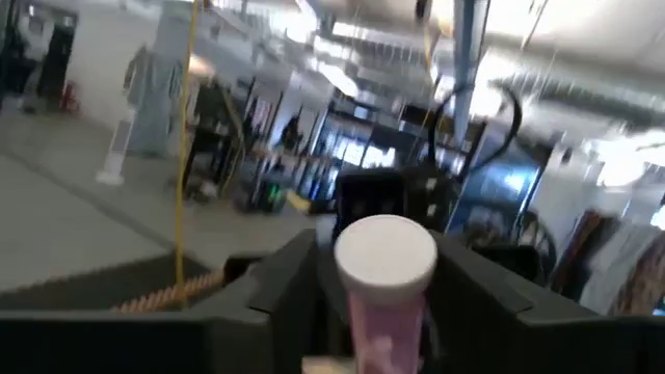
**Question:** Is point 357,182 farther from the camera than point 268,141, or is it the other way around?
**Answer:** Point 268,141

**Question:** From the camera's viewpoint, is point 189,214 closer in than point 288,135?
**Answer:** Yes

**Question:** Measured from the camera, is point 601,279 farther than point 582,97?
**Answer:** Yes

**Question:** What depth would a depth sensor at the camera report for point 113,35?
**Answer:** Approx. 4.71 m

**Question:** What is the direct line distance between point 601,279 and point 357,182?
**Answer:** Approx. 5.52 m

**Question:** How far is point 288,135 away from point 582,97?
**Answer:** Approx. 3.66 m

